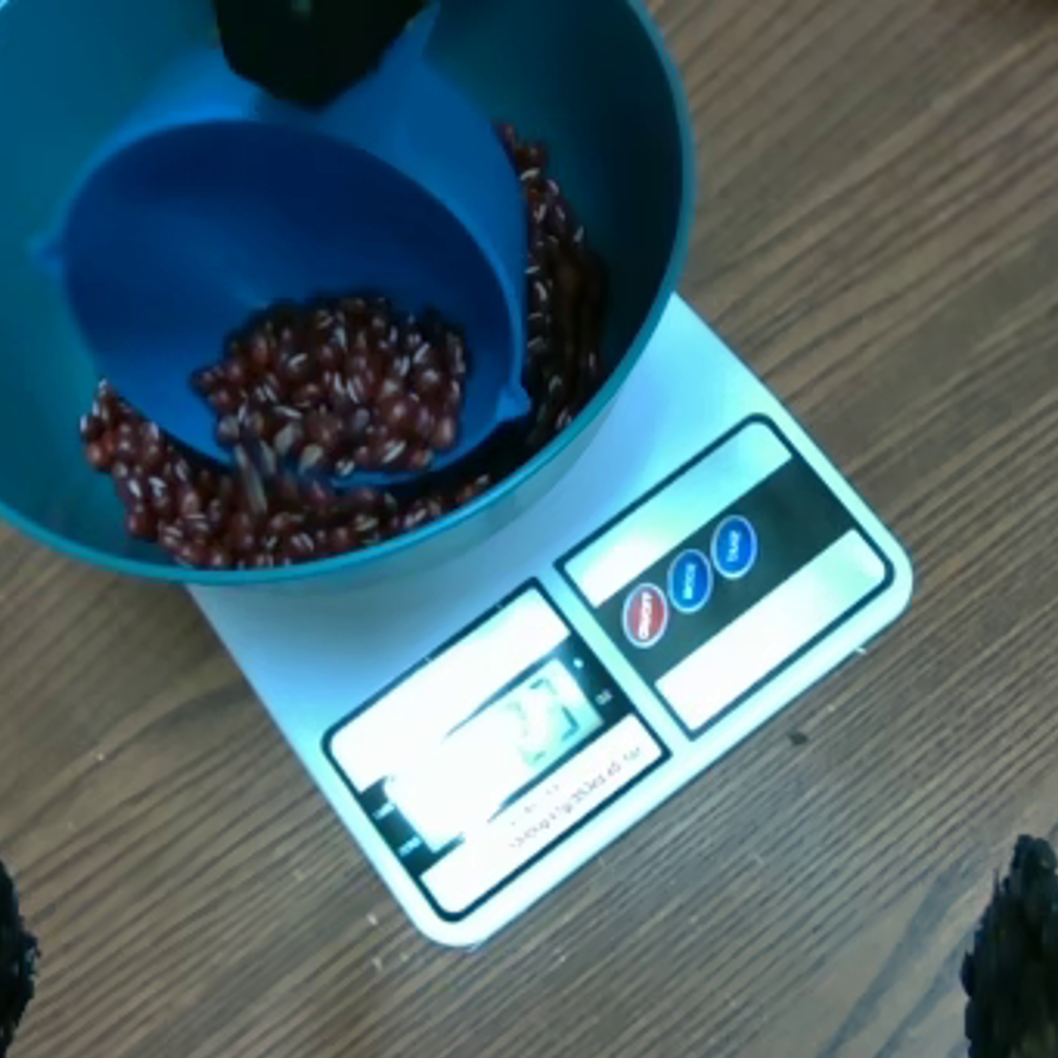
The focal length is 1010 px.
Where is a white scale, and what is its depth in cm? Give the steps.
Pixel: (504, 693)
Edge pixels: (317, 780), (807, 441)
Size in the image = √((807 − 317)² + (780 − 441)²) = 596 px
Real size ≈ 15.2 cm
Distance = focal length × real size ÷ size in the image = 1010 × 15.2 ÷ 596 = 25.8 cm
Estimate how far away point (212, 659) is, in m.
0.279
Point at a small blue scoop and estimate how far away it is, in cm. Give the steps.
Pixel: (255, 203)
Edge pixels: (65, 293), (525, 226)
Size in the image = √((525 − 65)² + (293 − 226)²) = 465 px
Real size ≈ 8.4 cm
Distance = focal length × real size ÷ size in the image = 1010 × 8.4 ÷ 465 = 18.2 cm
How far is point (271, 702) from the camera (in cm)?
25.6
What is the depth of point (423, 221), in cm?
17.4
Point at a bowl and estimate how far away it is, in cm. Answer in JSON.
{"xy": [560, 63], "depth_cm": 23.8}
